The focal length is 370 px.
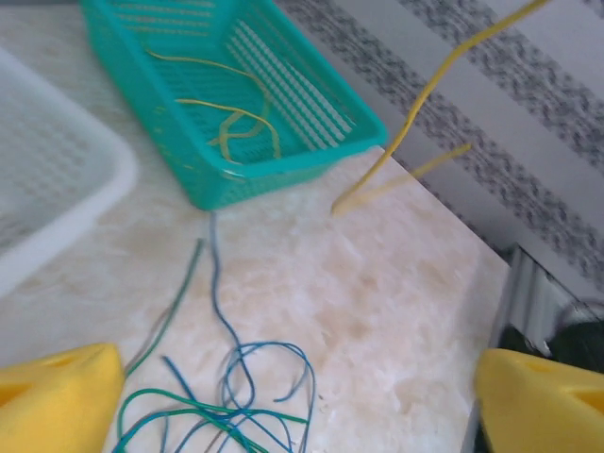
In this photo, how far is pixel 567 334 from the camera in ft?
1.203

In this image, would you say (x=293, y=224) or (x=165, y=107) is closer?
(x=165, y=107)

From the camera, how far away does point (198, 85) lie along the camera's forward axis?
50.5 cm

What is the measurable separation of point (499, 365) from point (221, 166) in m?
0.242

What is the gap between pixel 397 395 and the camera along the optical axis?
1.204 ft

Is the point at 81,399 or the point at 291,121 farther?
the point at 291,121

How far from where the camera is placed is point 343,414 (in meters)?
0.330

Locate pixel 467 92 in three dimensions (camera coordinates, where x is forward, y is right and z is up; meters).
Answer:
(0.603, 0.281, 0.225)

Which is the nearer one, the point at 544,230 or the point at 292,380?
the point at 292,380

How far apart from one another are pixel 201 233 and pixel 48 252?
0.183 metres

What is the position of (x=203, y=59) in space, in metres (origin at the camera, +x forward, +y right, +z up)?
(0.537, -0.134, 0.247)

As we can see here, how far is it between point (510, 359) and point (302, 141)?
1.517ft

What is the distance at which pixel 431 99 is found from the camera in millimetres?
638

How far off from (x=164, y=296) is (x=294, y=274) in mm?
138

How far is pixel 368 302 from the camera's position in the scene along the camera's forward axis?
0.422 m

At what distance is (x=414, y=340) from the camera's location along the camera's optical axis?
42.1 centimetres

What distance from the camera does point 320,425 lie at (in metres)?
0.315

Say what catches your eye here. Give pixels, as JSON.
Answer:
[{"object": "teal basket", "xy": [282, 175]}]
